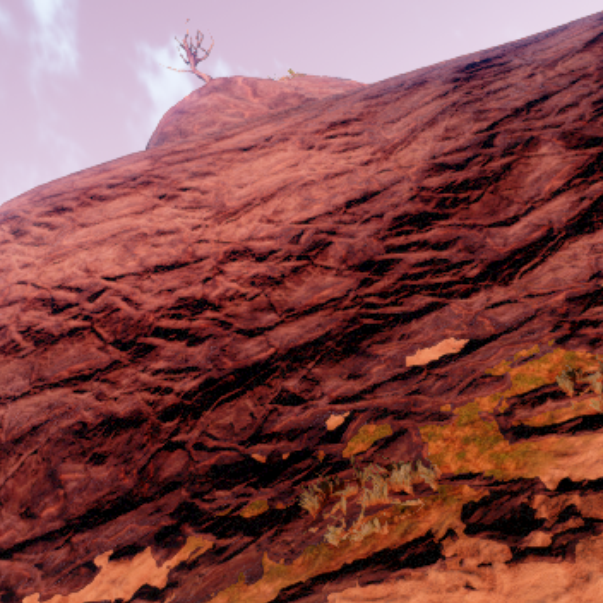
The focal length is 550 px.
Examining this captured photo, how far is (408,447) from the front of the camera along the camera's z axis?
3.43m

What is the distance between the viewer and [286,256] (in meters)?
7.37

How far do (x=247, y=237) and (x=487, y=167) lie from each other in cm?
358

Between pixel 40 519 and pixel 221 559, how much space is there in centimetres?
232

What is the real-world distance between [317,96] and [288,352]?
2304 centimetres

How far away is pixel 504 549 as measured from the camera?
7.27 feet

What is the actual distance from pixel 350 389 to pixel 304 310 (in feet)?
5.86

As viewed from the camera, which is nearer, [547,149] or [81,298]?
[547,149]

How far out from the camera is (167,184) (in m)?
11.1

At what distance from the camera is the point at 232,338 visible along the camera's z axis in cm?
614

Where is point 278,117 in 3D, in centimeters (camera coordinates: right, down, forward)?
(-54, -454, 1312)

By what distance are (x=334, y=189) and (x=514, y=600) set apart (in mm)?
7121

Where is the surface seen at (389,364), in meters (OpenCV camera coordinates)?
(0.74, 0.50, 4.53)

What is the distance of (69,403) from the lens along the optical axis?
6.04 metres

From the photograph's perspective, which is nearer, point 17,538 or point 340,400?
point 340,400

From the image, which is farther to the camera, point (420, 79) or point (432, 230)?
point (420, 79)

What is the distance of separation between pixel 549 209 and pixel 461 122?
10.9 feet

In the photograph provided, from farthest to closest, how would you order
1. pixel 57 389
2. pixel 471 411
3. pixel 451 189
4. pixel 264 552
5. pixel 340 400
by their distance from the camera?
pixel 451 189 > pixel 57 389 > pixel 340 400 > pixel 471 411 > pixel 264 552

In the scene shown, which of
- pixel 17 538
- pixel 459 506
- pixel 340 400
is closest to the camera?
pixel 459 506

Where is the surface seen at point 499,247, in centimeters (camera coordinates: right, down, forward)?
(202, -56, 544)

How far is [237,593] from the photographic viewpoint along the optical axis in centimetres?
284

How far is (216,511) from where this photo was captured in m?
3.85

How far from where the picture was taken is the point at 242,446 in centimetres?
447
